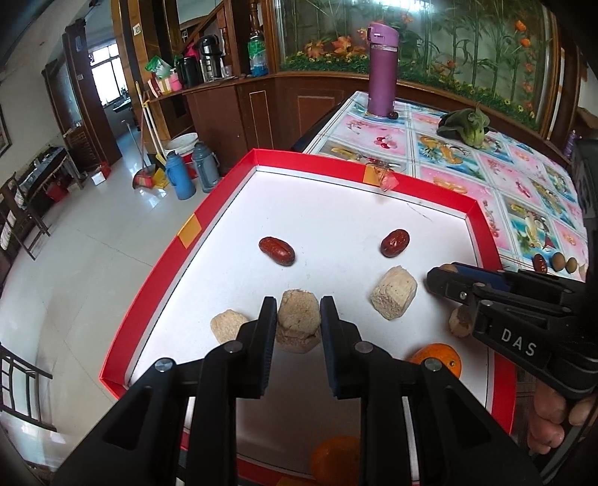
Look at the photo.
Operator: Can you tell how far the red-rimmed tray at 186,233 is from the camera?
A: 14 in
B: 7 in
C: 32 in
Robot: B
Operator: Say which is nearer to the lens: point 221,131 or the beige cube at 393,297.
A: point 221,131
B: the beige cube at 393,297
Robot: B
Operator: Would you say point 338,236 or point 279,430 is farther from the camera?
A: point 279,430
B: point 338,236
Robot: B
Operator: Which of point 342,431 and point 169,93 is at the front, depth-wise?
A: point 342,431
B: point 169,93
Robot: A
